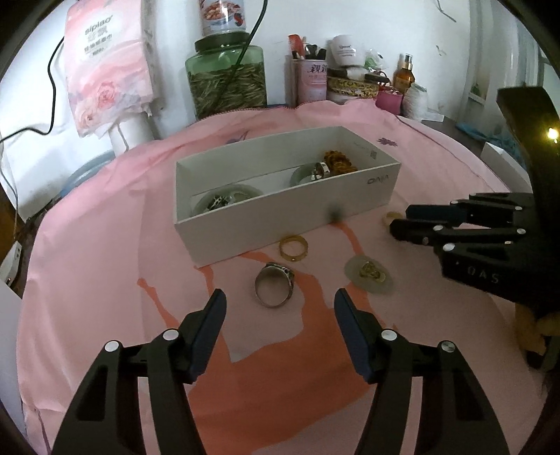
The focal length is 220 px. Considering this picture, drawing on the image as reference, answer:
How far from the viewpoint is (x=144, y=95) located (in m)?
0.19

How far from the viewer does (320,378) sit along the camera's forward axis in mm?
101

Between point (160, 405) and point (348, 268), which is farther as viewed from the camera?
point (348, 268)

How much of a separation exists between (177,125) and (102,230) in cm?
24.9

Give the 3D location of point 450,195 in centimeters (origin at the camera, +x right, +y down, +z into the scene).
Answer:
(21.1, -5.3, 20.1)

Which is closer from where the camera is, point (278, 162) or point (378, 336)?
point (378, 336)

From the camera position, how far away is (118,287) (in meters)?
0.14

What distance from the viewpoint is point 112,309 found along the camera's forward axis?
126mm

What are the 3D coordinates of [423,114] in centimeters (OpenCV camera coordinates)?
(34.8, -30.0, 37.5)

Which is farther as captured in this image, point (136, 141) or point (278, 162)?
point (136, 141)

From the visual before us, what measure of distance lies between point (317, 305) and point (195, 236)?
0.09 meters

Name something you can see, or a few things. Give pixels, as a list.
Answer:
- gold ring (281, 248)
- silver ring (281, 272)

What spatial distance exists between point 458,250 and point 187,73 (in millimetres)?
374

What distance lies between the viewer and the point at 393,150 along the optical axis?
0.882ft

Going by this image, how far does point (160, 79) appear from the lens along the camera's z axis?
9.95 inches

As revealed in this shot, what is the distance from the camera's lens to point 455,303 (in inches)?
4.68

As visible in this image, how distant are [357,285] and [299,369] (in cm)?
6.8

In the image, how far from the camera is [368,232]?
170 millimetres
